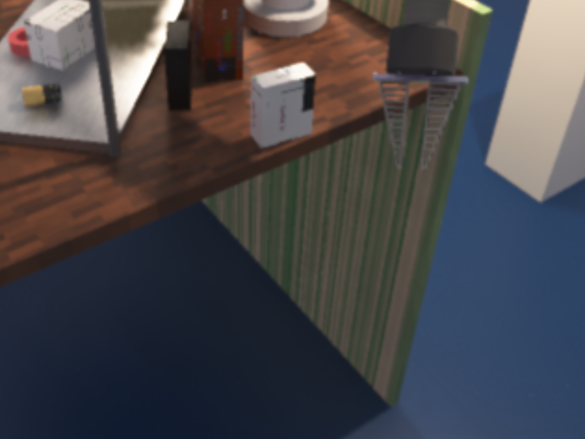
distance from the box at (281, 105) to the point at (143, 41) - 30.7 centimetres
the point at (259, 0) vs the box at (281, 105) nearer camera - the box at (281, 105)
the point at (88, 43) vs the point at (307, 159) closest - the point at (88, 43)
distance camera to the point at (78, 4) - 104.3 centimetres
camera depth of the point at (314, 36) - 116.2 centimetres
